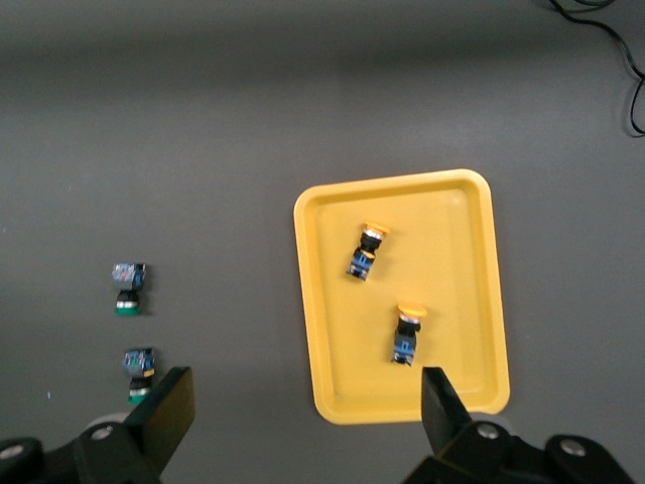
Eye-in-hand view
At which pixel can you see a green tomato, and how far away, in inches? This photo doesn't show any green tomato.
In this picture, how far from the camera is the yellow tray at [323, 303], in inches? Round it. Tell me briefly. The camera is 22 inches from the yellow tray at [323, 303].
